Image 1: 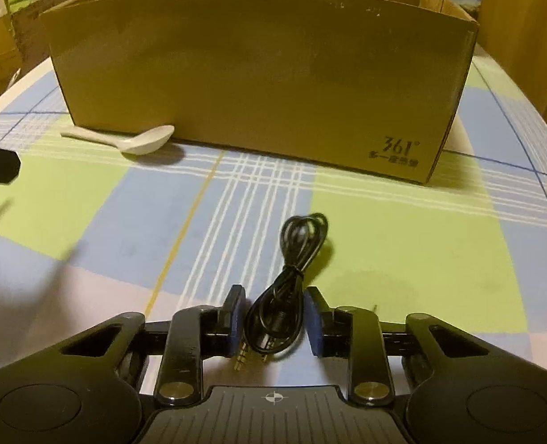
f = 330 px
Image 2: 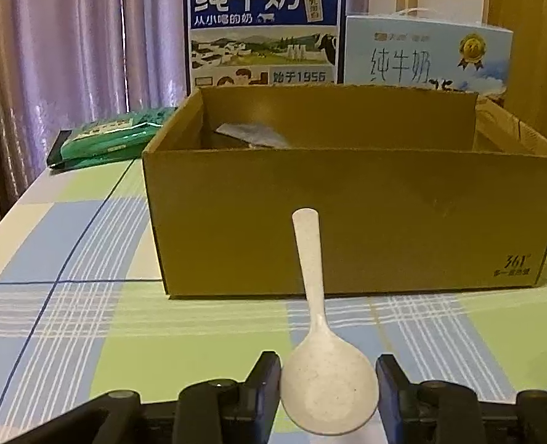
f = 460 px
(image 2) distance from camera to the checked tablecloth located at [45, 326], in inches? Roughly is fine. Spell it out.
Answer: fourteen inches
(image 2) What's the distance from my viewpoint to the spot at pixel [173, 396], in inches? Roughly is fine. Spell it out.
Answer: eleven inches
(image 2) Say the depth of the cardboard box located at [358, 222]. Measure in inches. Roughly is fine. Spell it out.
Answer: thirteen inches
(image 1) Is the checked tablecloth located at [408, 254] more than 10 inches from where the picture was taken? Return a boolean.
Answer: false
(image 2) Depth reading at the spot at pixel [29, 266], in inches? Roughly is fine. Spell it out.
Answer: seventeen inches
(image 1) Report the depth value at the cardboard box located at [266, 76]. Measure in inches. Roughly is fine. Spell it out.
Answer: eight inches
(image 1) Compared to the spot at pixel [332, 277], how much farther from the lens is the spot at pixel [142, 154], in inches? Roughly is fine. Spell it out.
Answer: three inches
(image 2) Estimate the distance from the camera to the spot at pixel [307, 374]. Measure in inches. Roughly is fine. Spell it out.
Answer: six inches
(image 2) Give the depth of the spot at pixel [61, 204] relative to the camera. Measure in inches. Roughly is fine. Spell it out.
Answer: twenty-two inches
